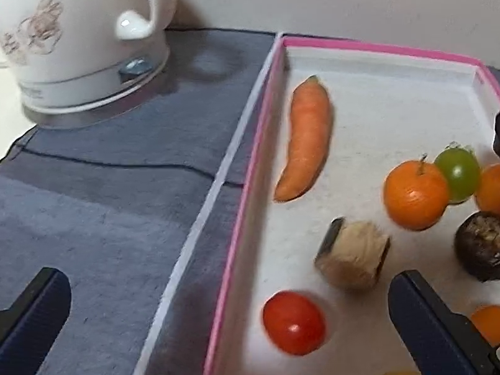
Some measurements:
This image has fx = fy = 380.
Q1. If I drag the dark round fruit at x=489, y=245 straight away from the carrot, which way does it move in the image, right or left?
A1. right

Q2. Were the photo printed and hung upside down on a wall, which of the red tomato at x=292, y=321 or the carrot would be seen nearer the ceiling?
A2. the red tomato

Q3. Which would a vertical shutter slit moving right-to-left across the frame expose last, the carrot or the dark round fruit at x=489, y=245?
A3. the carrot

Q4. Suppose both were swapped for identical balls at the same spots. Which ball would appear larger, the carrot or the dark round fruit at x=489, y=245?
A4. the dark round fruit

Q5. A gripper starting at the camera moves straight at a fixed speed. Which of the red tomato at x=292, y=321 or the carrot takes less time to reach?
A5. the red tomato

